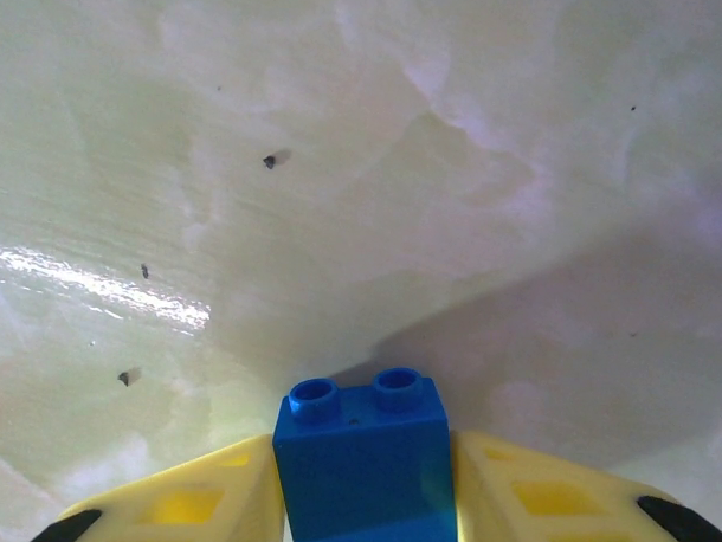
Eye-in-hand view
A string stretched from the surface at (60, 62) to the surface at (606, 236) would measure 10.4 centimeters.
The camera is separated from the surface at (333, 508) by 8.4 centimeters.
From the lens, the surface at (606, 236) is about 8.9 centimeters away.
Seen from the camera, the surface at (60, 62) lies at a depth of 7.8 centimeters.
The surface at (337, 73) appears at a camera distance of 8.0 centimeters.
